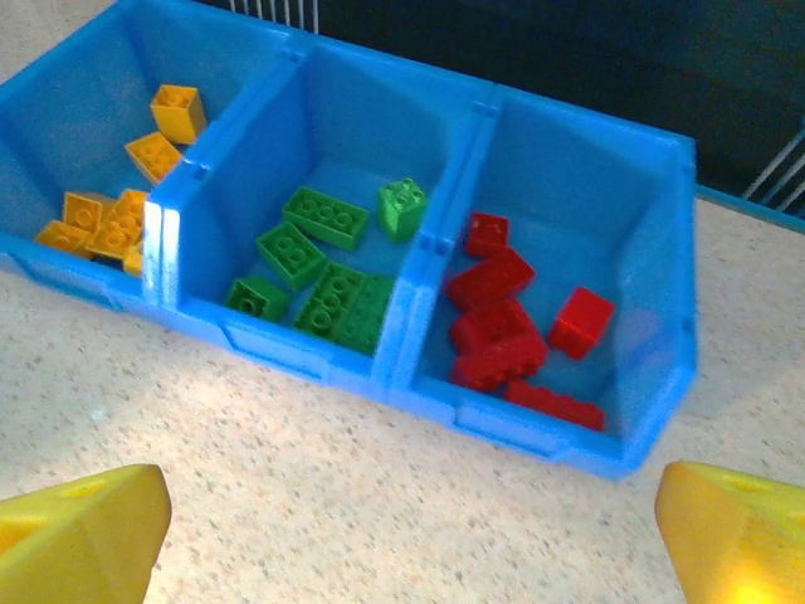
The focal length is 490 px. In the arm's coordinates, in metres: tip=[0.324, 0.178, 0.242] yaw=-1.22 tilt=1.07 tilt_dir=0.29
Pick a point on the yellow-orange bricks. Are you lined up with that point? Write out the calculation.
Yellow-orange bricks: pixel (111, 222)
Spot straight below the gripper: (368, 597)
Gap right in the image: about -0.211 m
Gap up in the image: about 0.248 m
Image right, in the arm's axes = (cos(yaw), sin(yaw)) = (cos(-1.22), sin(-1.22)) = (0.344, -0.939)
Image up, in the arm's axes = (-sin(yaw), cos(yaw)) = (0.939, 0.344)
Move = gap right * image right + gap up * image up = -0.211 * (0.344, -0.939) + 0.248 * (0.939, 0.344) = (0.160, 0.283) m
Target = tip + move = (0.324, 0.178) + (0.160, 0.283) = (0.484, 0.461) m
Distance to move = sqrt(0.160^2 + 0.283^2) = 0.325 m
Lined up (within 0.02 m)? 0.325 >= 0.02, so no
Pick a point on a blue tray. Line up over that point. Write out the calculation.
Blue tray: pixel (541, 434)
Spot straight below the gripper: (368, 597)
Gap right in the image: about 0.096 m
Gap up in the image: about 0.080 m
Image right, in the arm's axes = (cos(yaw), sin(yaw)) = (cos(-1.22), sin(-1.22)) = (0.344, -0.939)
Image up, in the arm's axes = (-sin(yaw), cos(yaw)) = (0.939, 0.344)
Move = gap right * image right + gap up * image up = 0.096 * (0.344, -0.939) + 0.080 * (0.939, 0.344) = (0.108, -0.063) m
Target = tip + move = (0.324, 0.178) + (0.108, -0.063) = (0.432, 0.115) m
Distance to move = sqrt(0.108^2 + (-0.063)^2) = 0.125 m
Lined up before the move (within 0.02 m)? 0.125 >= 0.02, so no
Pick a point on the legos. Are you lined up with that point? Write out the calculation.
Legos: pixel (321, 258)
Spot straight below the gripper: (368, 597)
Gap right in the image: about -0.046 m
Gap up in the image: about 0.220 m
Image right, in the arm's axes = (cos(yaw), sin(yaw)) = (cos(-1.22), sin(-1.22)) = (0.344, -0.939)
Image up, in the arm's axes = (-sin(yaw), cos(yaw)) = (0.939, 0.344)
Move = gap right * image right + gap up * image up = -0.046 * (0.344, -0.939) + 0.220 * (0.939, 0.344) = (0.191, 0.119) m
Target = tip + move = (0.324, 0.178) + (0.191, 0.119) = (0.515, 0.297) m
Distance to move = sqrt(0.191^2 + 0.119^2) = 0.225 m
Lined up (within 0.02 m)? 0.225 >= 0.02, so no
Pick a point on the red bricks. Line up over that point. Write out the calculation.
Red bricks: pixel (503, 279)
Spot straight below the gripper: (368, 597)
Gap right in the image: about 0.094 m
Gap up in the image: about 0.210 m
Image right, in the arm's axes = (cos(yaw), sin(yaw)) = (cos(-1.22), sin(-1.22)) = (0.344, -0.939)
Image up, in the arm's axes = (-sin(yaw), cos(yaw)) = (0.939, 0.344)
Move = gap right * image right + gap up * image up = 0.094 * (0.344, -0.939) + 0.210 * (0.939, 0.344) = (0.230, -0.016) m
Target = tip + move = (0.324, 0.178) + (0.230, -0.016) = (0.554, 0.162) m
Distance to move = sqrt(0.230^2 + (-0.016)^2) = 0.231 m
Lined up before the move (within 0.02 m)? 0.231 >= 0.02, so no
